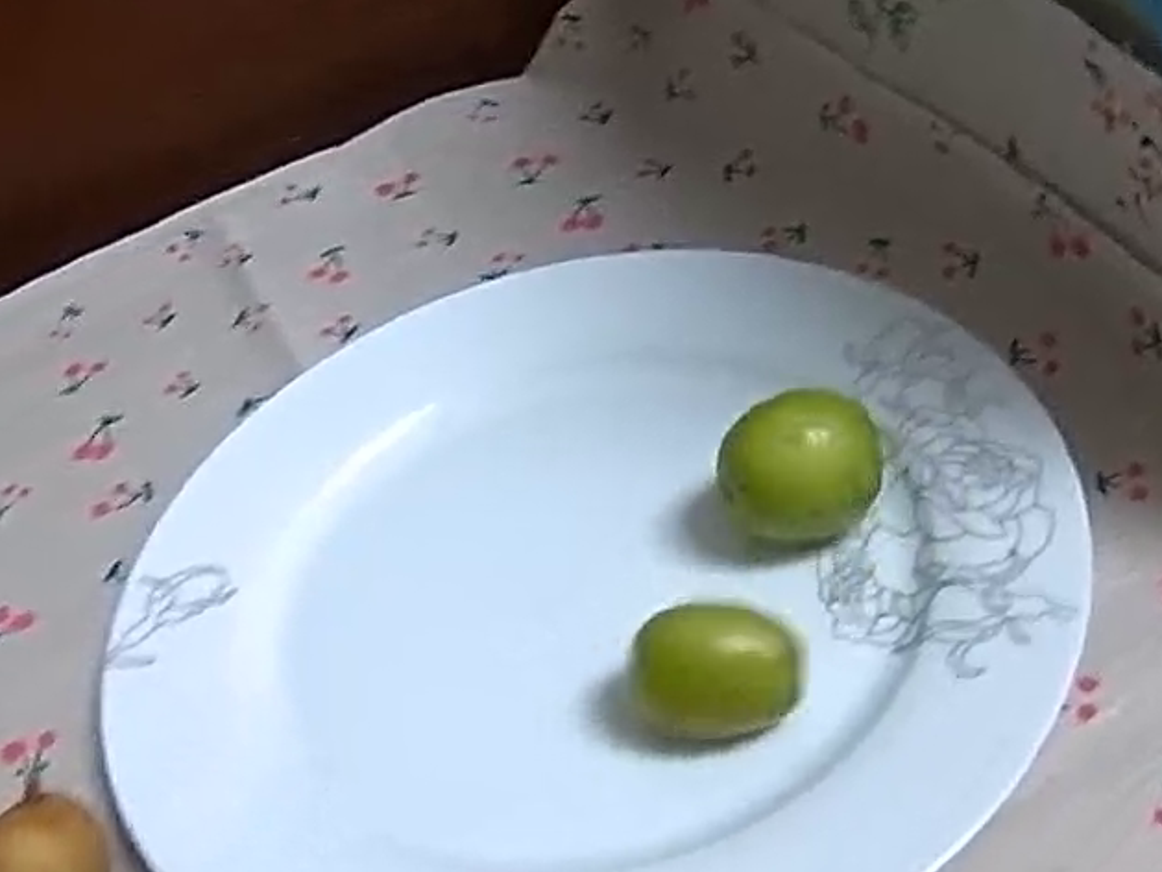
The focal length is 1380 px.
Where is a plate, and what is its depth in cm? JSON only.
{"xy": [379, 763], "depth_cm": 27.1}
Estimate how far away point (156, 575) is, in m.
0.317
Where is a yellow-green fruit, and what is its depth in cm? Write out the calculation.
Location: (719, 671)
Edges: (629, 673), (802, 673)
Apparent span = 802 - 629 = 173 px
True span ≈ 3.2 cm
Distance = focal length · true span / apparent span = 1380 · 3.2 / 173 = 25.5 cm
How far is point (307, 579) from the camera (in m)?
0.313
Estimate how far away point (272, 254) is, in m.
0.419
